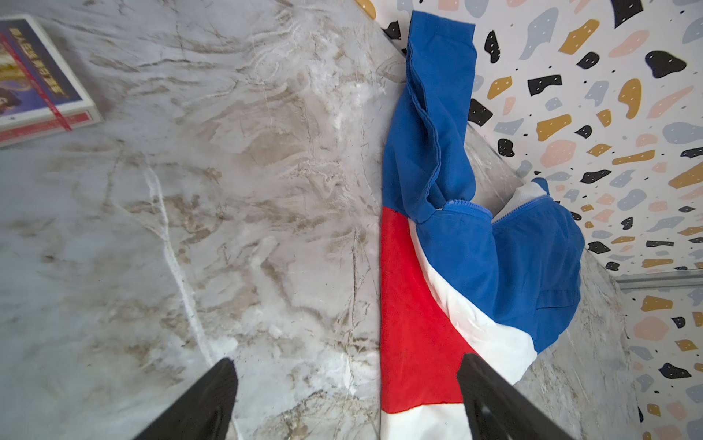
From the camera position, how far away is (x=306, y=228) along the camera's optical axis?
23.1 cm

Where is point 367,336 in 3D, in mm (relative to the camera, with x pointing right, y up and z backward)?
(20, -95, -241)

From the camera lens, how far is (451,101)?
0.320 m

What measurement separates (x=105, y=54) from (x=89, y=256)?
14.0 cm

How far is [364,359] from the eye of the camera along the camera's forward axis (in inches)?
9.20

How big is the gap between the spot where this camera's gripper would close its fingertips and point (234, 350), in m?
0.124

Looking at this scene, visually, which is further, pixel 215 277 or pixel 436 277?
pixel 436 277

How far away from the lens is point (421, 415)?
240 mm

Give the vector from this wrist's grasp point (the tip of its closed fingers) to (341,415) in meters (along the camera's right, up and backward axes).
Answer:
(-0.004, -0.096, -0.117)

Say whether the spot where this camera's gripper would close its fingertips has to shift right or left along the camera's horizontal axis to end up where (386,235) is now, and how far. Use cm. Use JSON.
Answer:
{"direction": "right", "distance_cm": 4.4}

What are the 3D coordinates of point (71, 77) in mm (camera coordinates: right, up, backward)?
(-172, 91, -154)

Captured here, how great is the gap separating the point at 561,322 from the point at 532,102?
1.077 feet

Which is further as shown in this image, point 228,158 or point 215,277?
point 228,158

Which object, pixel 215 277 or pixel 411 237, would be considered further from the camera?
pixel 411 237

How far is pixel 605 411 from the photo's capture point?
46.1cm

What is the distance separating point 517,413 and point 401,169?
0.237 meters

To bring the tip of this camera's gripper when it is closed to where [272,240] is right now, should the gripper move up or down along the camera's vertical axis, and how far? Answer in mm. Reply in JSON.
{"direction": "up", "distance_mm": 44}

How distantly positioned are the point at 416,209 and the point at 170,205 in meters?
0.209

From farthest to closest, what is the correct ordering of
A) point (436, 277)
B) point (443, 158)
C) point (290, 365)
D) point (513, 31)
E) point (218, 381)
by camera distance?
point (513, 31) → point (443, 158) → point (436, 277) → point (290, 365) → point (218, 381)

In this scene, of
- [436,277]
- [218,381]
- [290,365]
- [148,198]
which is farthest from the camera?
[436,277]

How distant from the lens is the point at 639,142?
410 mm

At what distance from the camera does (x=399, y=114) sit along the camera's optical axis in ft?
1.001

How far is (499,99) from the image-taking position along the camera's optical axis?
1.394 feet

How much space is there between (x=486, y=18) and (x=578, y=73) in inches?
6.28

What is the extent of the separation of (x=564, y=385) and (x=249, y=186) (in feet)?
1.824

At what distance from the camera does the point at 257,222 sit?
0.210 metres

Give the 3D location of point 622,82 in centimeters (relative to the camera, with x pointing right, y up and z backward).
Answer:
(39.8, 20.3, -35.6)
